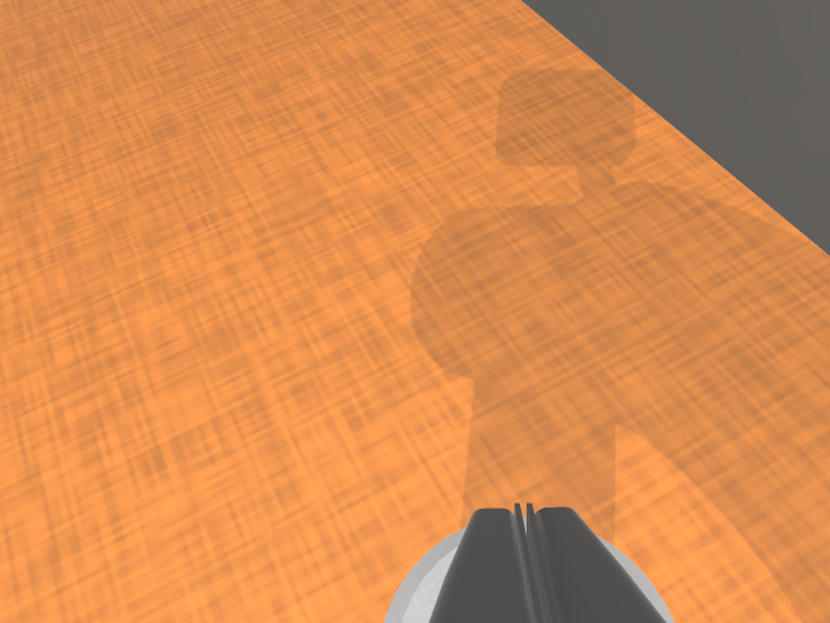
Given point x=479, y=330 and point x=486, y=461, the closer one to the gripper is point x=486, y=461.
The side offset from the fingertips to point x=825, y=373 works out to 14 centimeters to the right.
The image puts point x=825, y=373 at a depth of 30 centimeters.
